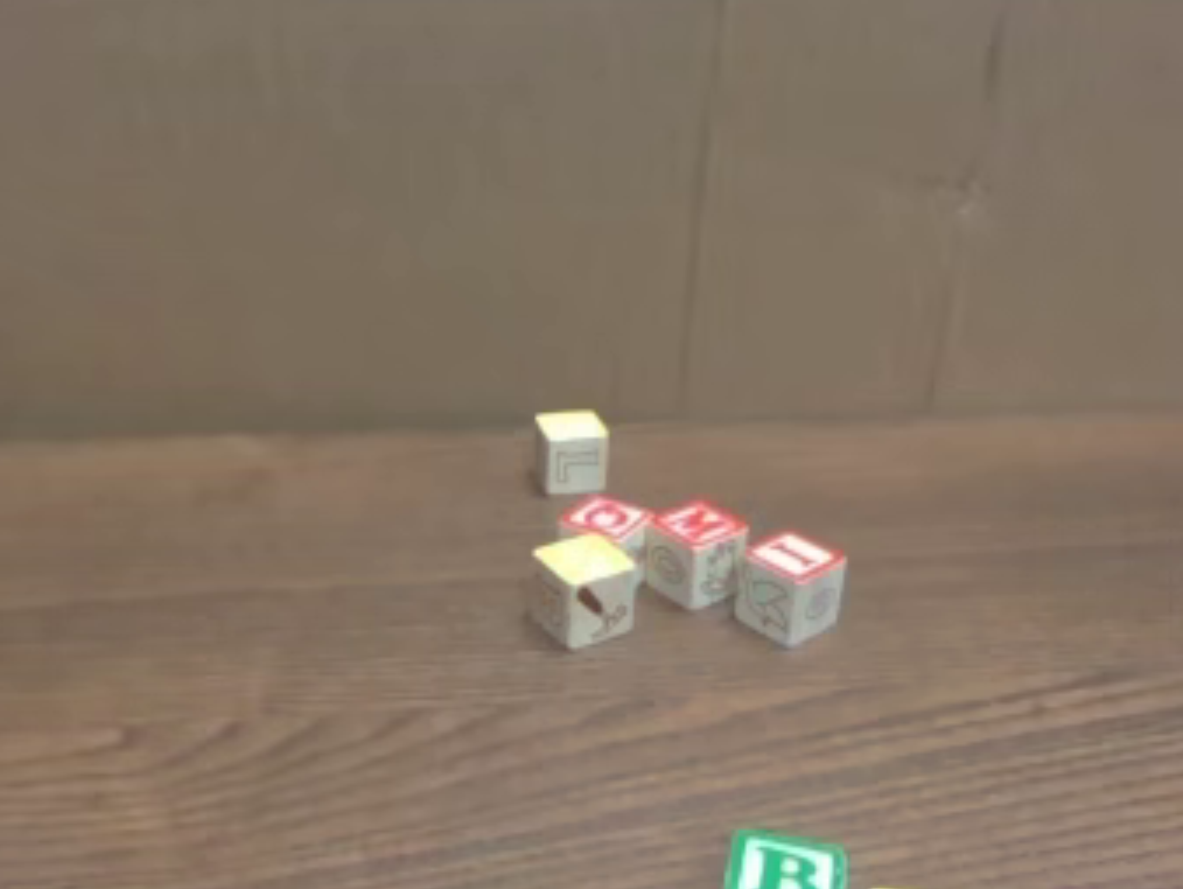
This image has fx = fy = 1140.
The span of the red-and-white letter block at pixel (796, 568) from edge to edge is 0.04 metres.
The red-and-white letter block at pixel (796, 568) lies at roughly 0.43 metres from the camera.
